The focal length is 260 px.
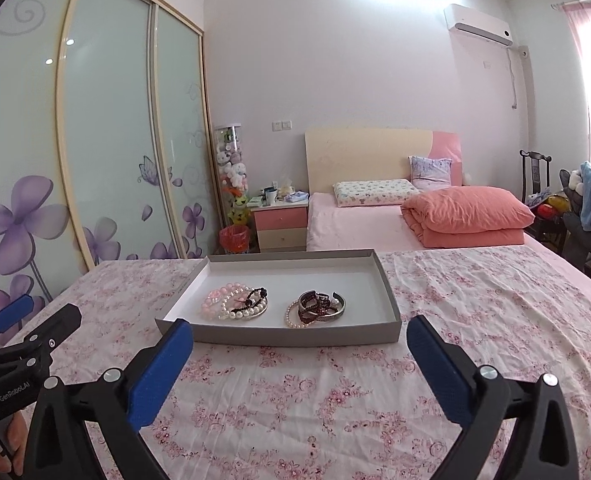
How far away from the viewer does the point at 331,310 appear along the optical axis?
0.352 metres

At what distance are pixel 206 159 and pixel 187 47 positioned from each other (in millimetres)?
1084

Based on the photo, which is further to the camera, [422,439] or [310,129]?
[310,129]

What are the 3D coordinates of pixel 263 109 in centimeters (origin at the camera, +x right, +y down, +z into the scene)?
(-29.2, -117.5, 209.8)

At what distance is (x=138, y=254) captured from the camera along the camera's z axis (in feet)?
4.132

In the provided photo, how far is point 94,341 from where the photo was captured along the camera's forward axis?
29.8cm

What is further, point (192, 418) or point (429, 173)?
point (429, 173)

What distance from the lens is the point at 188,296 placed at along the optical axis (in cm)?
40.7

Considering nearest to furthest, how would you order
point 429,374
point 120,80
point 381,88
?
point 429,374 → point 120,80 → point 381,88

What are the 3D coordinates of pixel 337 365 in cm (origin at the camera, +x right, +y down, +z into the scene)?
(4.7, 14.0, 26.2)

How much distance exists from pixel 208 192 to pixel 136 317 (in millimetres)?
1992

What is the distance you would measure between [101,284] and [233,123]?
6.740ft

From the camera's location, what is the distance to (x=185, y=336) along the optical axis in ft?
0.327

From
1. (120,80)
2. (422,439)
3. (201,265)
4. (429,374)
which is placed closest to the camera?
(429,374)

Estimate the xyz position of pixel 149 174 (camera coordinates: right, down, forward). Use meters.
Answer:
(-0.901, -0.410, 1.372)

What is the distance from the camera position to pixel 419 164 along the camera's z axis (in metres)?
1.973

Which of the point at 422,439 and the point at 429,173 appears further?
the point at 429,173

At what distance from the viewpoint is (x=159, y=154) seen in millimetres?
1436

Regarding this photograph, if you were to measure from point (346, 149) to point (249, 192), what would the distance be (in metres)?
0.977

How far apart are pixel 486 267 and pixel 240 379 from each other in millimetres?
466

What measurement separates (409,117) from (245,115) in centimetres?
149.8

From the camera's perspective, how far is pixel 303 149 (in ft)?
7.254

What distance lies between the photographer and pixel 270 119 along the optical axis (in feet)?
6.990
